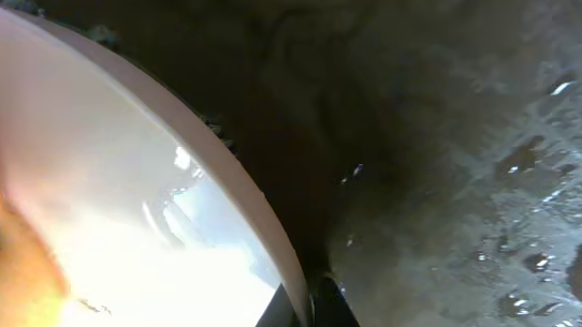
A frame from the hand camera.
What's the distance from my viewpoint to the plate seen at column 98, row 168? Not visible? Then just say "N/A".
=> 4.5 inches.
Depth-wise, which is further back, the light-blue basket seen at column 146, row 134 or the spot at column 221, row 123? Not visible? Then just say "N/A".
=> N/A
